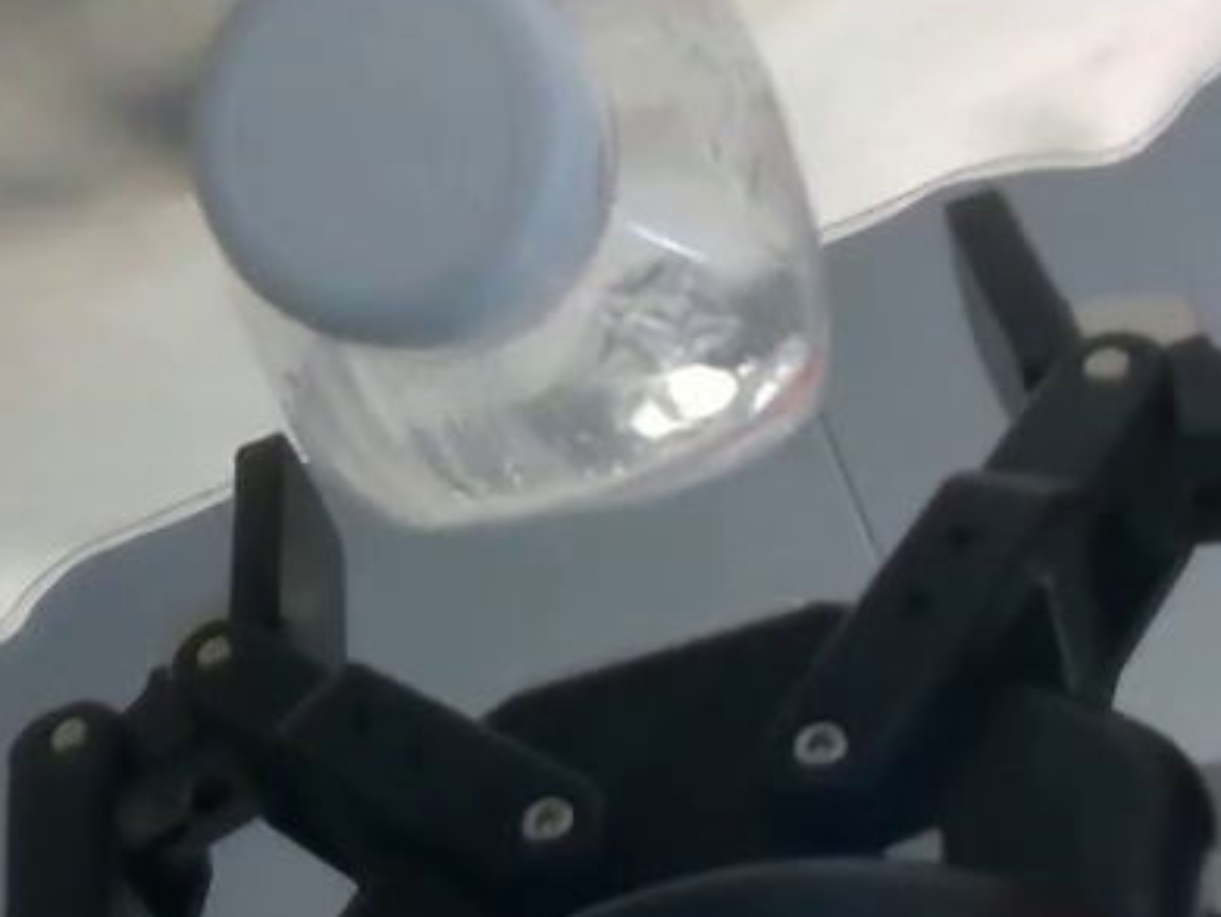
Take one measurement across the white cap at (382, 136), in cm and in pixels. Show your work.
Physical size: about 3.2 cm
Edges: (195, 136), (605, 136)
Size in the image = 605 - 195 = 410 px
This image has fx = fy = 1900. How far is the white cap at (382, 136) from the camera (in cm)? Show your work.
Depth = focal length * physical size / size in the image = 1900 * 3.2 / 410 = 14.8 cm
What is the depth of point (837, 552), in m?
1.204
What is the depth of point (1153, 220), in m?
1.141
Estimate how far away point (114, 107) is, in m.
0.216
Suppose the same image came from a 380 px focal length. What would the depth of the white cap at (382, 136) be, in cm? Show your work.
Depth = focal length * physical size / size in the image = 380 * 3.2 / 410 = 3.0 cm
